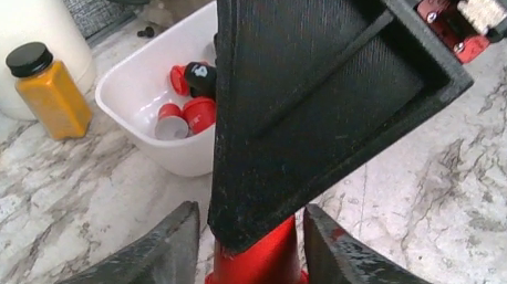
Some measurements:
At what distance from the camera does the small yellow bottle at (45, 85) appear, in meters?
around 0.433m
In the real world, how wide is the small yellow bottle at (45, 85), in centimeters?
around 5.2cm
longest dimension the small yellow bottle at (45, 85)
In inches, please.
around 4.4in
